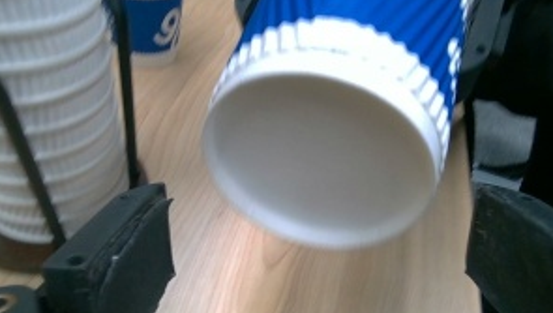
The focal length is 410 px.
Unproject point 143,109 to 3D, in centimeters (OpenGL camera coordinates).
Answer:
(-10.8, 3.8, -33.2)

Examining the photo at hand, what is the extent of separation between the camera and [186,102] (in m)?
0.35

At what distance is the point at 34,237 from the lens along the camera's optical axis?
8.39 inches

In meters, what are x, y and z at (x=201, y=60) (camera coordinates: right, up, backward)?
(-0.073, 0.092, -0.401)

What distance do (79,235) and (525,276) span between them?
8.3 cm

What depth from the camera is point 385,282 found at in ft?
0.81

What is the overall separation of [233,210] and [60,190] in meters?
0.11

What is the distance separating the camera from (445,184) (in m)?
0.33

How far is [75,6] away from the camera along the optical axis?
0.521ft

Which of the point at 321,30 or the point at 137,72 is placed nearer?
the point at 321,30

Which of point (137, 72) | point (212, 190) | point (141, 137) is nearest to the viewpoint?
point (212, 190)

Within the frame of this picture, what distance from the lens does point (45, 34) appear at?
6.00 inches

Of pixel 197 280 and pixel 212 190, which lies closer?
pixel 197 280

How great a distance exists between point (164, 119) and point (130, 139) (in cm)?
9.1

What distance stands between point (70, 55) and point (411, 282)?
8.73 inches

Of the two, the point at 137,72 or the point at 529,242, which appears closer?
the point at 529,242

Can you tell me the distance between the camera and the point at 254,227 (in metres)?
0.26

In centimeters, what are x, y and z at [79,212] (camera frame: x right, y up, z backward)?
(-10.4, -3.0, -21.2)

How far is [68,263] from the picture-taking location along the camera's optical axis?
0.07 meters

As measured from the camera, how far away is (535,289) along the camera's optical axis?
7.3 centimetres

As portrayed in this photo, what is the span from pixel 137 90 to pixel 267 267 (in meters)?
0.20

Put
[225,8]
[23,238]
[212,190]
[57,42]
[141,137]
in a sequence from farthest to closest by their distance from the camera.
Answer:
[225,8], [141,137], [212,190], [23,238], [57,42]

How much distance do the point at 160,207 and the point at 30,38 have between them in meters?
0.10
